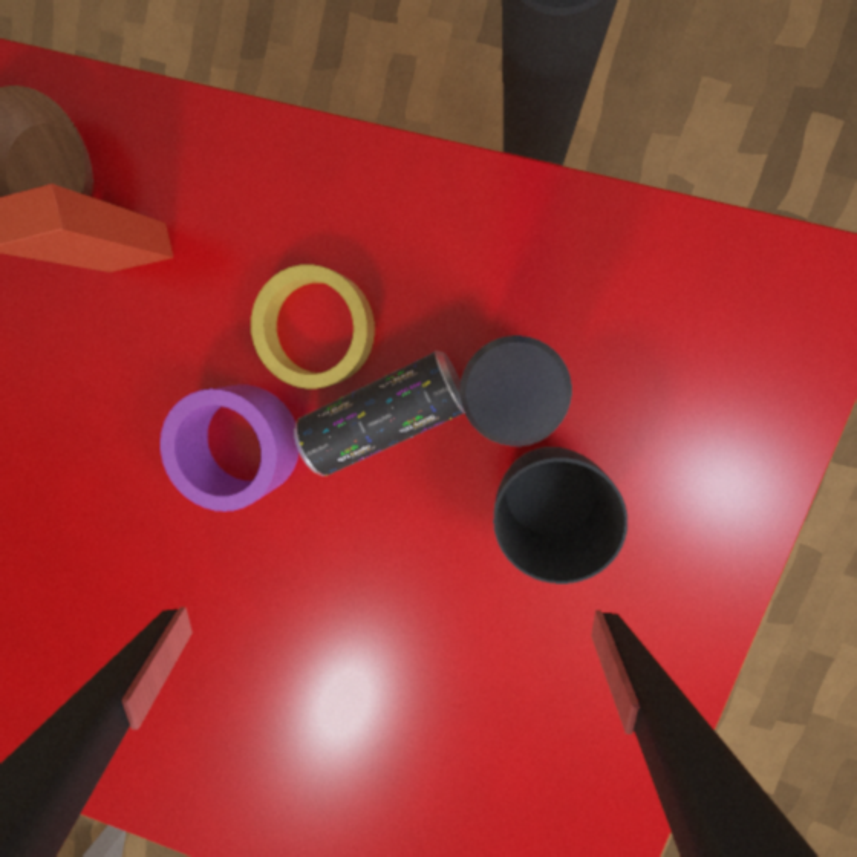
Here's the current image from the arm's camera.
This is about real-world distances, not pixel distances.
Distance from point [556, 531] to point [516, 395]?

17 cm.

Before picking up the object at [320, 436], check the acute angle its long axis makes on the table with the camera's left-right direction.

26 degrees.

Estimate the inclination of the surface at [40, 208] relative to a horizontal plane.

0 degrees.

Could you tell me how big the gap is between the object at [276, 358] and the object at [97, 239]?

9 cm.

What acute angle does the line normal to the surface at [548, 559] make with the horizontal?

4 degrees.

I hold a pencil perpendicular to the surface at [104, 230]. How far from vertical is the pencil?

90 degrees.

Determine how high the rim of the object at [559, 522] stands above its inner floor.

7 cm.

